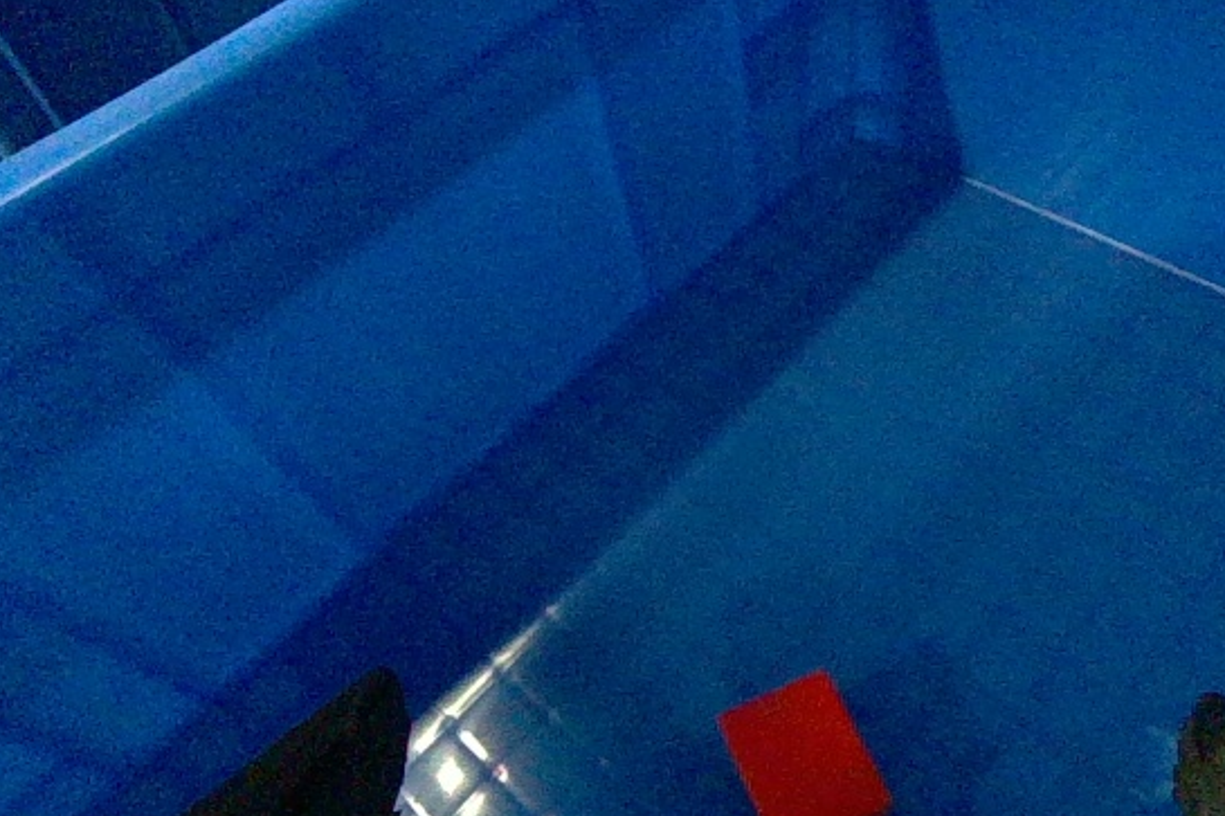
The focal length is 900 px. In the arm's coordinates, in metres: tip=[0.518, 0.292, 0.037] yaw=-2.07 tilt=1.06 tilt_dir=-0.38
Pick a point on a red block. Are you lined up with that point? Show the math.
Red block: pixel (810, 796)
Where the gripper would land if it went straight down: (855, 804)
Offset right in the picture ≈ -0.011 m
Offset up in the picture ≈ 0.002 m
Picture right, in the arm's axes = (cos(yaw), sin(yaw)) = (cos(-2.07), sin(-2.07)) = (-0.479, -0.878)
Picture up, in the arm's axes = (-sin(yaw), cos(yaw)) = (0.878, -0.479)
Move = offset right × picture right + offset up × picture up = -0.011 × (-0.479, -0.878) + 0.002 × (0.878, -0.479) = (0.007, 0.009) m
Goal = tip + move = (0.518, 0.292) + (0.007, 0.009) = (0.525, 0.301) m
Length of the move = √(0.007² + 0.009²) = 0.011 m
Lined up (within 0.02 m)? 0.011 < 0.02, so yes
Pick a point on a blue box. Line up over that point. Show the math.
Blue box: pixel (313, 392)
Where the gripper would land if it went straight down: (855, 804)
Offset right in the picture ≈ -0.138 m
Offset up in the picture ≈ 0.100 m
Picture right, in the arm's axes = (cos(yaw), sin(yaw)) = (cos(-2.07), sin(-2.07)) = (-0.479, -0.878)
Picture up, in the arm's axes = (-sin(yaw), cos(yaw)) = (0.878, -0.479)
Move = offset right × picture right + offset up × picture up = -0.138 × (-0.479, -0.878) + 0.100 × (0.878, -0.479) = (0.154, 0.073) m
Goal = tip + move = (0.518, 0.292) + (0.154, 0.073) = (0.672, 0.365) m
Length of the move = √(0.154² + 0.073²) = 0.170 m
Lined up already (within 0.02 m)? 0.170 ≥ 0.02, so no
